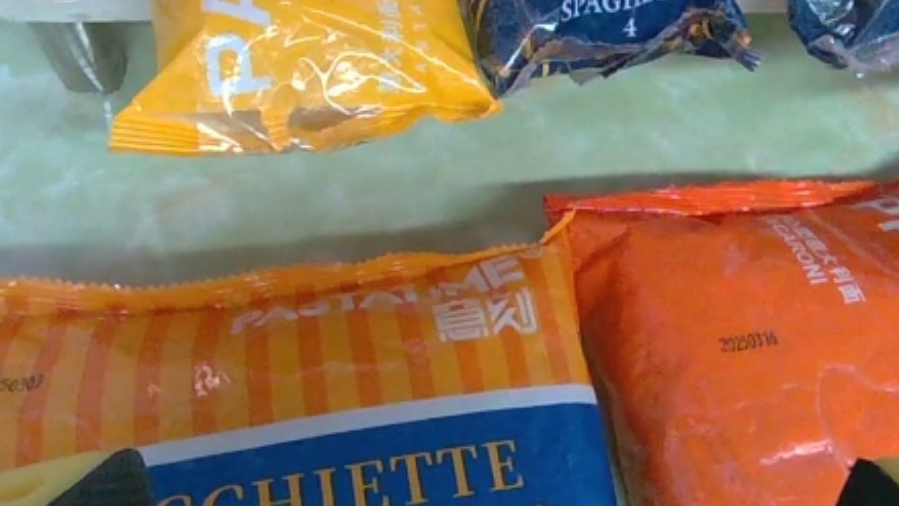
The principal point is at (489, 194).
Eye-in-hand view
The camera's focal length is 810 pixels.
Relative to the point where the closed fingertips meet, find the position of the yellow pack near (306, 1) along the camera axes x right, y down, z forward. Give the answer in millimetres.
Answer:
(-44, -75, 92)
